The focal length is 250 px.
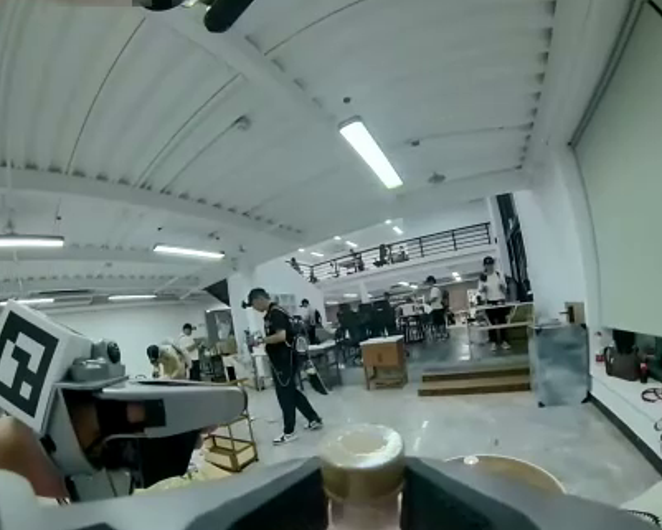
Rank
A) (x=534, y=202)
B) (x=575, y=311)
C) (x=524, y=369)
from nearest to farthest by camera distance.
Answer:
1. (x=575, y=311)
2. (x=524, y=369)
3. (x=534, y=202)

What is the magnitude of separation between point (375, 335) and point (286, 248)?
229.1 cm

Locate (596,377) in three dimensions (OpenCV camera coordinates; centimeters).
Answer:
(229.7, 82.3, 128.0)

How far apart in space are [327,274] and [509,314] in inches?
137.41

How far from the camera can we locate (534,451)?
1.024m

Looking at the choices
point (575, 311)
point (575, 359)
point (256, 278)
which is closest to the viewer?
point (575, 359)

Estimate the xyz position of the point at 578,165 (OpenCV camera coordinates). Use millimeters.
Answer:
(2261, -1129, 1735)

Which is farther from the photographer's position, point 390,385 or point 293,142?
point 390,385

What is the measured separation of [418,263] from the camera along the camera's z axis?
15.892 ft

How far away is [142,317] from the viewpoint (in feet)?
15.580

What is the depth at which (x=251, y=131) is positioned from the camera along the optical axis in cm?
212.5

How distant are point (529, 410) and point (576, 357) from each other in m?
0.684

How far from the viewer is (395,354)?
318.0 cm

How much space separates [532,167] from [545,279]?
1485 mm

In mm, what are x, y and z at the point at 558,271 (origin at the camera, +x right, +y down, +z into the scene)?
(2570, -81, 2201)

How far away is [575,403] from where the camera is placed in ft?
4.582

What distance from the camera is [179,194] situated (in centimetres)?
273.2

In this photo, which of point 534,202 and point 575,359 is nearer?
point 575,359

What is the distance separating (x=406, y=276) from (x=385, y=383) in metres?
2.299

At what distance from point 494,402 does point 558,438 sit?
956 millimetres

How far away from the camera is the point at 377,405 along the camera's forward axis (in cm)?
267.4

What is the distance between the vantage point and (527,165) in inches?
104.95

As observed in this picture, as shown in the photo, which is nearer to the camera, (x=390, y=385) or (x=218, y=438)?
(x=218, y=438)
